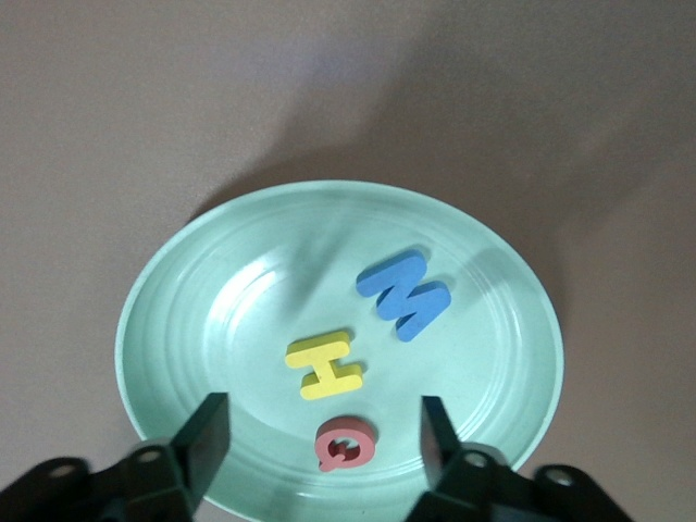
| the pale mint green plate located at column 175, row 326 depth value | 20 cm |
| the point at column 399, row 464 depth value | 23 cm |
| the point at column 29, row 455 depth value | 25 cm |
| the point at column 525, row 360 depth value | 19 cm |
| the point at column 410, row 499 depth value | 23 cm |
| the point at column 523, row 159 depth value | 17 cm |
